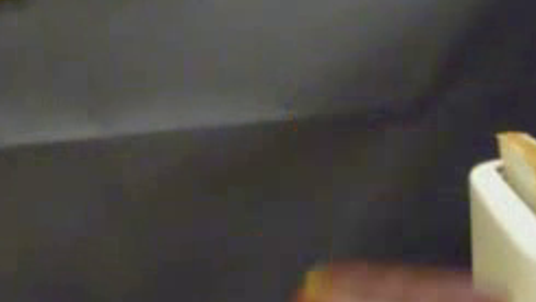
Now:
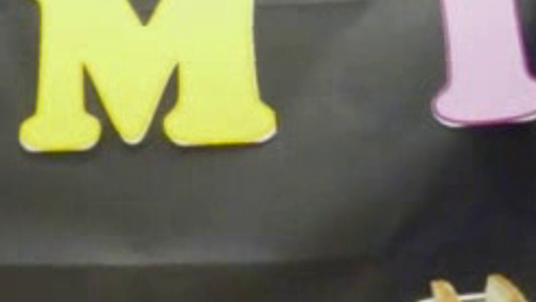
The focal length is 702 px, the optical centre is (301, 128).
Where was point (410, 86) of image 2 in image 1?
out of view
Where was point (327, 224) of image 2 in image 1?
[341, 73]
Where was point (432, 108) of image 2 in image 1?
out of view
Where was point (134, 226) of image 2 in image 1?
[87, 88]
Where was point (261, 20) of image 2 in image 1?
out of view
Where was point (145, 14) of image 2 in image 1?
out of view
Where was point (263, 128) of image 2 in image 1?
out of view
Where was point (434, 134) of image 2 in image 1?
out of view
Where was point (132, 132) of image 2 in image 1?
out of view
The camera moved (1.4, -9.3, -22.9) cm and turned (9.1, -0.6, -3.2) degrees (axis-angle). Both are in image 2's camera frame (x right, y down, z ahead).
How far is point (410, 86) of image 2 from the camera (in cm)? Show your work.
Match in image 1: out of view, so can't triangulate
Depth ~ 93.4 cm
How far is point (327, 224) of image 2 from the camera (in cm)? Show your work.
Match in image 1: (341, 73)
Lens distortion: too large to triangulate
Depth ~ 92.2 cm
